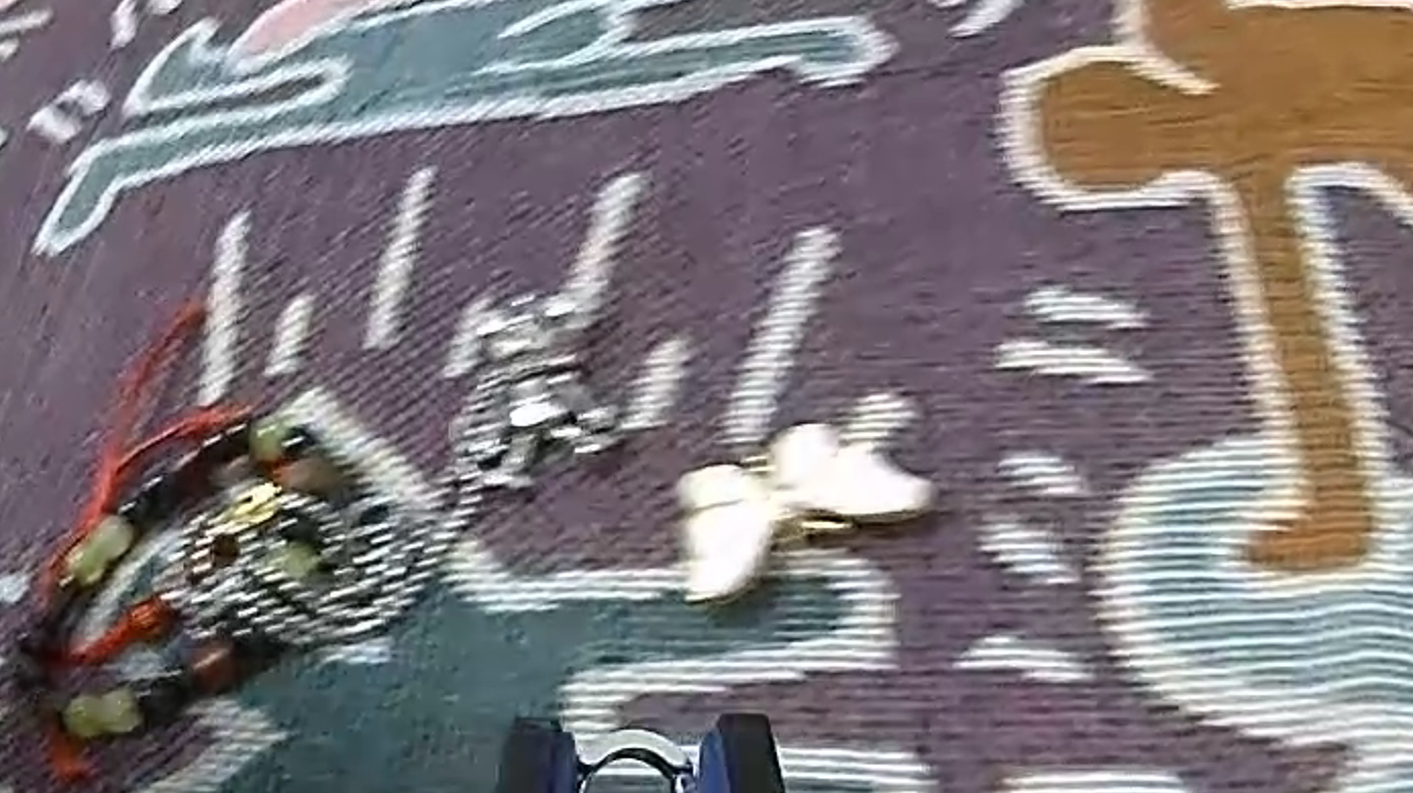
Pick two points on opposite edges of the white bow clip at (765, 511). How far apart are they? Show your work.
Real size ≈ 3.7 cm
Opposite edges: (681, 549), (885, 457)
Size in pixels = √((885 − 681)² + (549 − 457)²) = 224 px
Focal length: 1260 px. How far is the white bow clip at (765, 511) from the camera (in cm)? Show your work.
Distance from the camera = focal length × real size ÷ size in pixels = 1260 × 3.7 ÷ 224 = 20.8 cm
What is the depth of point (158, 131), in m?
0.328
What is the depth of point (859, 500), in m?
0.200
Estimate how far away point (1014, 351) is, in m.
0.219
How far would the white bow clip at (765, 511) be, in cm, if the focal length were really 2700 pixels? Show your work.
Distance from the camera = focal length × real size ÷ size in pixels = 2700 × 3.7 ÷ 224 = 44.6 cm
